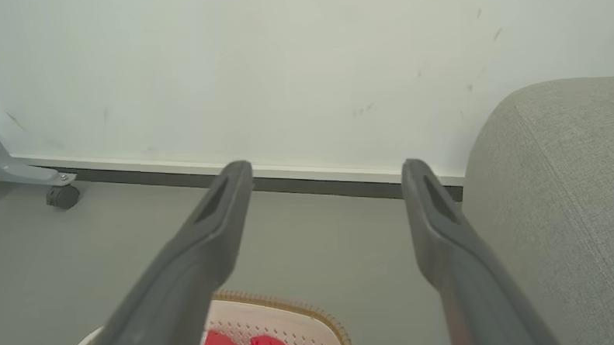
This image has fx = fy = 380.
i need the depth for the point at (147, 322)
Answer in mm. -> 72 mm
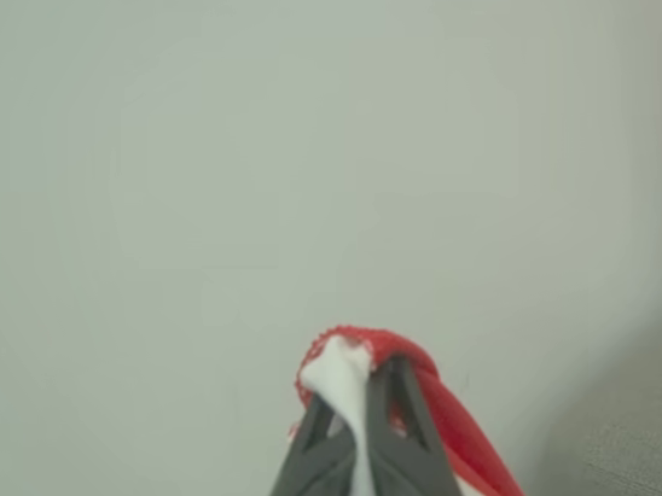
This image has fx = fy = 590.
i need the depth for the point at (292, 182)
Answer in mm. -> 596 mm
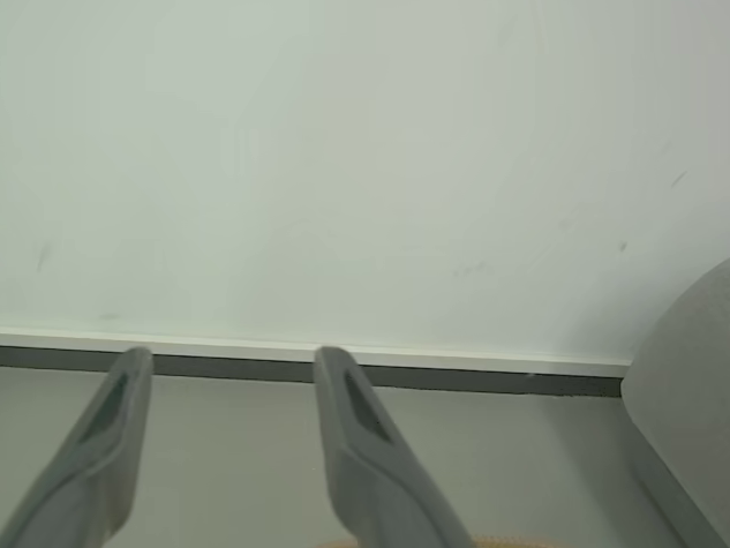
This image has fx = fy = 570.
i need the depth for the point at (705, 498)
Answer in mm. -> 631 mm
